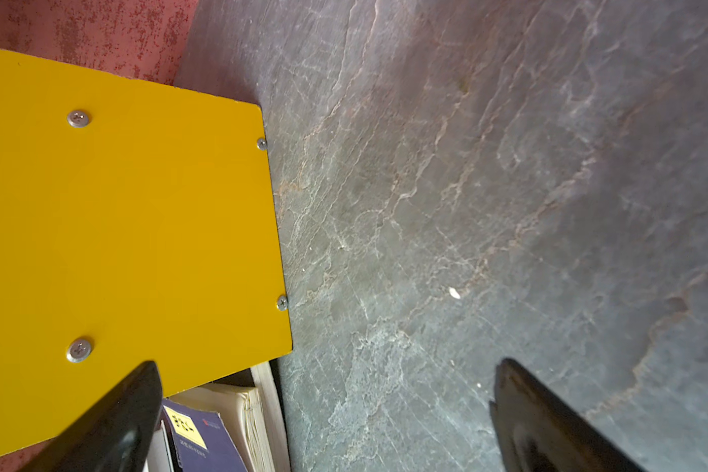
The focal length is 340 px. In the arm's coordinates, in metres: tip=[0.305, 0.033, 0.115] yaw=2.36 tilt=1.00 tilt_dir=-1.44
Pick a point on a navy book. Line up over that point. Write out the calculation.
Navy book: pixel (211, 464)
Where the gripper would land: (489, 315)
Error right in the image ≈ -0.226 m
Error up in the image ≈ -0.157 m
Image right, in the arm's axes = (cos(yaw), sin(yaw)) = (cos(2.36), sin(2.36)) = (-0.710, 0.704)
Image up, in the arm's axes = (-sin(yaw), cos(yaw)) = (-0.704, -0.710)
Move = error right × image right + error up × image up = -0.226 × (-0.710, 0.704) + (-0.157) × (-0.704, -0.710) = (0.271, -0.048) m
Goal = tip + move = (0.305, 0.033) + (0.271, -0.048) = (0.576, -0.015) m
Length of the move = √(0.271² + (-0.048)²) = 0.275 m
Lined up before moving (within 0.02 m)? 0.275 ≥ 0.02, so no
